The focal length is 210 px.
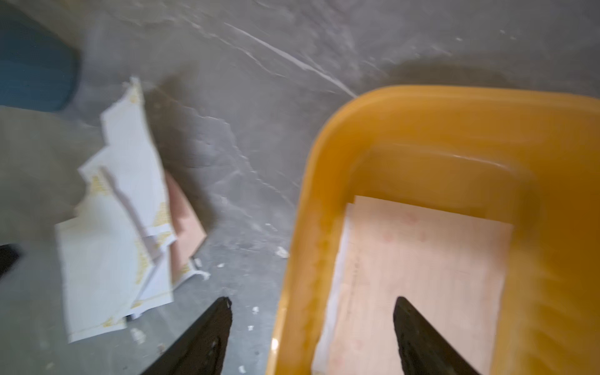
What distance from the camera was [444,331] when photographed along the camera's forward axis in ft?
0.495

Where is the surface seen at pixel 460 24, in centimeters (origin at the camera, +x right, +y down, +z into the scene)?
(13.0, -13.0, 17.8)

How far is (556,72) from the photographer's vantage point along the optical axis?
0.156 m

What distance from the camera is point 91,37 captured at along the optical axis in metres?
0.333

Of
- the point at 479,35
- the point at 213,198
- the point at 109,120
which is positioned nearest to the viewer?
the point at 479,35

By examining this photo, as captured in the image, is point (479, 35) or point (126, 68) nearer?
point (479, 35)

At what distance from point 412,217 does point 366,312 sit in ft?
0.257

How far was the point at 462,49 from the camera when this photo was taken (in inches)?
6.93

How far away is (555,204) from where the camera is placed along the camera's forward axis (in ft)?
0.446

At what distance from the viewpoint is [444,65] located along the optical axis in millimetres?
179

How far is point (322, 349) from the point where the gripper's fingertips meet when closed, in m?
0.105

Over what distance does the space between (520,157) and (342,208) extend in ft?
0.417

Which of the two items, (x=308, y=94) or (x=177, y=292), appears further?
(x=177, y=292)

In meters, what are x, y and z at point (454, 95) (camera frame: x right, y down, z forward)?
(0.079, -0.047, 0.113)

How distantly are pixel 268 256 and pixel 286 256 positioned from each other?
0.062 ft

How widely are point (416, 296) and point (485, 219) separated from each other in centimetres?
7.3

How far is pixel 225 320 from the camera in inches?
3.54

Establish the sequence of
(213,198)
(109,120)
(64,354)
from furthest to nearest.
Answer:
(64,354) → (109,120) → (213,198)

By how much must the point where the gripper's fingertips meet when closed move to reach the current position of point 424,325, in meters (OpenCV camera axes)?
(0.042, -0.005, -0.019)

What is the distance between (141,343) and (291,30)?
378mm

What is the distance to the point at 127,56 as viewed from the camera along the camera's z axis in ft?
0.996

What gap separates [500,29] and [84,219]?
509 mm

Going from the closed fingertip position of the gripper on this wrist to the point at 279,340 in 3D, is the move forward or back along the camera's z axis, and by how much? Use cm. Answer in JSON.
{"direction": "forward", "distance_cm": 3.0}

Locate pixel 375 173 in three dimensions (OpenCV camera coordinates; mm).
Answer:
(58, -12, 178)

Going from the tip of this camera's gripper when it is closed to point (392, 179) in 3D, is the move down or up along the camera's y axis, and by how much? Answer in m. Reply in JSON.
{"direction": "up", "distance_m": 0.058}

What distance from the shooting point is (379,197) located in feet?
0.577

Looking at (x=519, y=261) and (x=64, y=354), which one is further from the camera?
(x=64, y=354)
